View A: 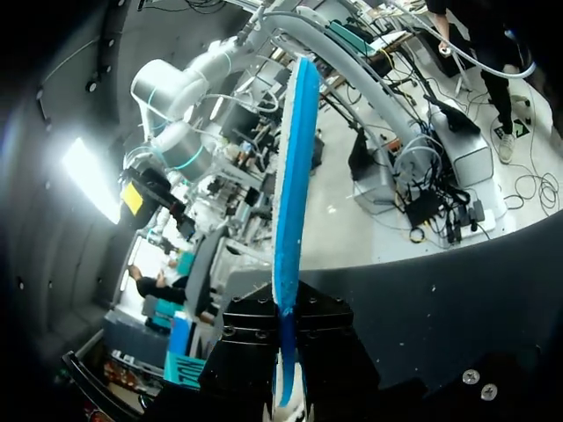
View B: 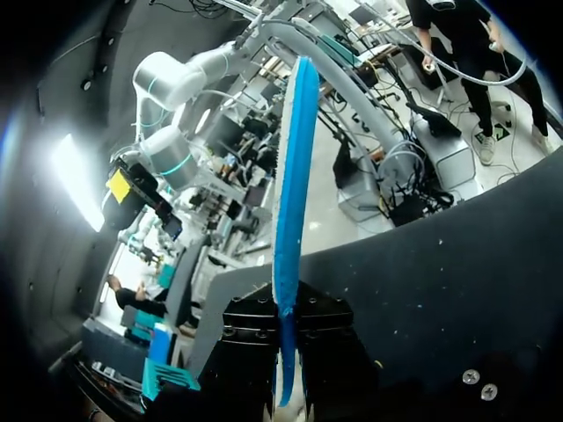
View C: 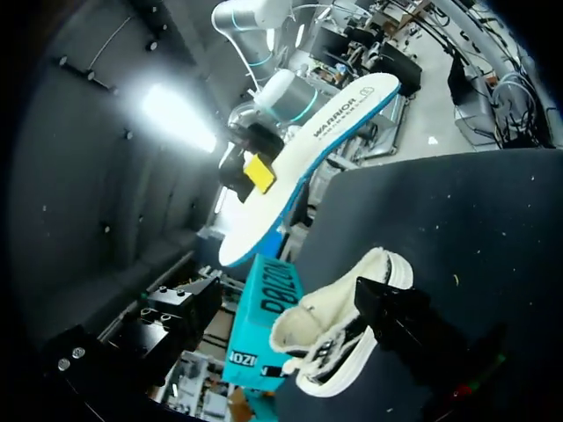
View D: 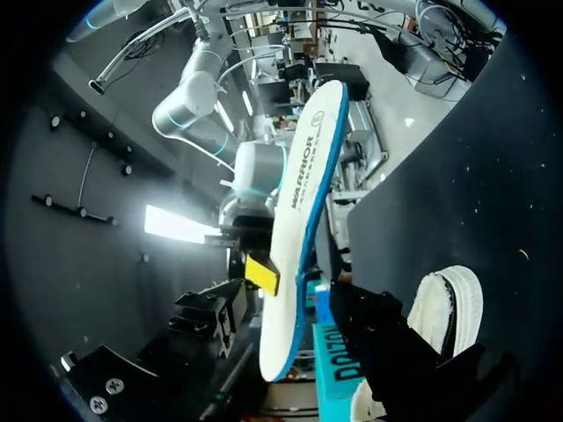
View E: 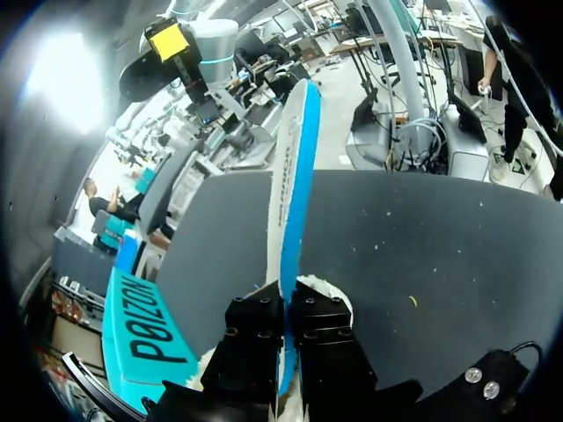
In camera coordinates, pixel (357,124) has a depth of 84.9 centimeters.
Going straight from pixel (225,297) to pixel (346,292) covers 19.2 centimeters.
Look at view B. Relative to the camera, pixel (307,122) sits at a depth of 6.1 centimeters.
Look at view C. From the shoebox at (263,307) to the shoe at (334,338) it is 25.1 centimeters.
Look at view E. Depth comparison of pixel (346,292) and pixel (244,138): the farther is pixel (244,138).
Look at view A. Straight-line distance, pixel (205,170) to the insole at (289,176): 41.0 centimeters.
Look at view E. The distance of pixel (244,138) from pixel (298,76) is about 96.9 centimeters.
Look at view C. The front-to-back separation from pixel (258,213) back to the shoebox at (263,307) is 20.9 centimeters.
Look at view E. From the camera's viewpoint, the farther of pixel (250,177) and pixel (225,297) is pixel (250,177).
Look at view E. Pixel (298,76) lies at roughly 159.4 centimeters from the camera.
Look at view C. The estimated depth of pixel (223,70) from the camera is 256.3 centimeters.
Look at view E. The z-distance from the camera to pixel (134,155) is 91.9 centimeters.
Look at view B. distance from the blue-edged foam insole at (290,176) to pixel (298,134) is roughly 1.6 centimeters
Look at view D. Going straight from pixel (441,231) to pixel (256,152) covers 33.8 centimeters.
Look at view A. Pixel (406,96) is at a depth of 115.2 centimeters.
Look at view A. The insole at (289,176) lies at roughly 6.4 centimeters from the camera.
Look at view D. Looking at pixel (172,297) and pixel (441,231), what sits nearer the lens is pixel (441,231).
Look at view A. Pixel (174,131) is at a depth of 31.6 centimeters.
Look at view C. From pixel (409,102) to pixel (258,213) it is 218.3 centimeters.
